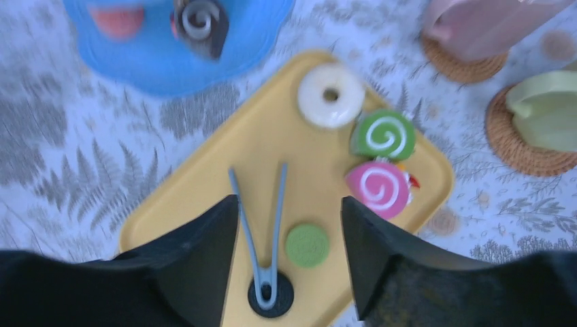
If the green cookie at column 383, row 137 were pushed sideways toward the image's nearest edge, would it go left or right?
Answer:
right
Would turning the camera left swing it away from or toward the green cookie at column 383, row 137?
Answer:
away from
